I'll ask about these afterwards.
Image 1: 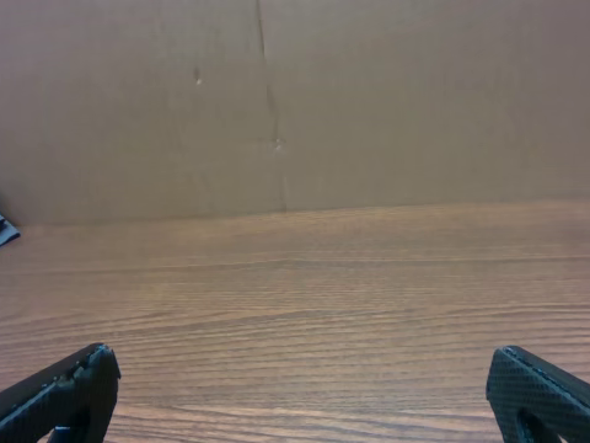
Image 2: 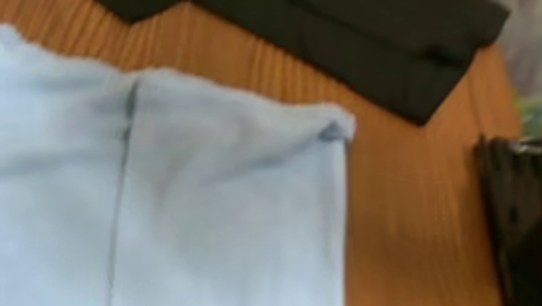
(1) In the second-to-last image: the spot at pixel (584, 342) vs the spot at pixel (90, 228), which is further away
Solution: spot at pixel (90, 228)
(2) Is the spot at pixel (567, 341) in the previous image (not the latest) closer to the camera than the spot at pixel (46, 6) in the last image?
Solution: Yes.
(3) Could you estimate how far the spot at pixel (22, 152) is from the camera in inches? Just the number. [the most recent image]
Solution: 19.9
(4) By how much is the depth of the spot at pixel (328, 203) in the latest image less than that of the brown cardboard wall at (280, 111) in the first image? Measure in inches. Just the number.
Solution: 3.0
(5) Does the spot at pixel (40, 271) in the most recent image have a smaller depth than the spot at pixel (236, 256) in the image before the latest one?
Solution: Yes.
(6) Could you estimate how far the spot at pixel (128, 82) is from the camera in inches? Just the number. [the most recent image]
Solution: 22.1
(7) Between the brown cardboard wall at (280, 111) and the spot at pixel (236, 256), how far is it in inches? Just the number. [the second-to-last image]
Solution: 8.6
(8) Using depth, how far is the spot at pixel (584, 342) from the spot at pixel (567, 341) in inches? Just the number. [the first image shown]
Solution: 0.5
